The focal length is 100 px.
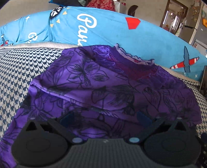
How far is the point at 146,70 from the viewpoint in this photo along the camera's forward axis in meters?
0.297

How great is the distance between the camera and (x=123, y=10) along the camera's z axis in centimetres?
136.4

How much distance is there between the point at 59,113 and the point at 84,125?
58mm

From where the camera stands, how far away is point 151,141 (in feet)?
0.182

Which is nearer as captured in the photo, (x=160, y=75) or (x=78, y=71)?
(x=78, y=71)

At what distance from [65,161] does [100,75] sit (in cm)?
21.7

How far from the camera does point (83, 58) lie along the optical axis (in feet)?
0.778

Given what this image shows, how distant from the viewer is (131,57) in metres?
0.305

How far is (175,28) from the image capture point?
8.485 ft

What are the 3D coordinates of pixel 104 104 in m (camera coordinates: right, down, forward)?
(-0.003, 0.030, 0.186)

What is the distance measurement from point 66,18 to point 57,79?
0.284 metres

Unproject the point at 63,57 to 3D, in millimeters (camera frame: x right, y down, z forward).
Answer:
(-121, -90, 247)

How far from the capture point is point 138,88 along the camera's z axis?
222 millimetres

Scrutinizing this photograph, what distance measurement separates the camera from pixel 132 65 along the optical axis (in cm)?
30.5

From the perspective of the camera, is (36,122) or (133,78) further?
(133,78)

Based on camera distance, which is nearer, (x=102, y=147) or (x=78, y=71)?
(x=102, y=147)

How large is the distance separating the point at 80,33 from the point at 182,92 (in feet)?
1.390

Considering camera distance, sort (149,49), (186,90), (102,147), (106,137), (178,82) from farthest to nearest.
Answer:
1. (149,49)
2. (178,82)
3. (186,90)
4. (106,137)
5. (102,147)

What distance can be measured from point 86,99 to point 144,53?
29.5 cm

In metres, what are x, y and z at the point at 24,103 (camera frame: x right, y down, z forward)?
(-0.182, 0.033, 0.157)

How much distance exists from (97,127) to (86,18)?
0.370 meters

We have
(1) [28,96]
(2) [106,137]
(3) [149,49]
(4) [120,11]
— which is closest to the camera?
(2) [106,137]

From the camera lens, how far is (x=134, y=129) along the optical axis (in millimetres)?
165
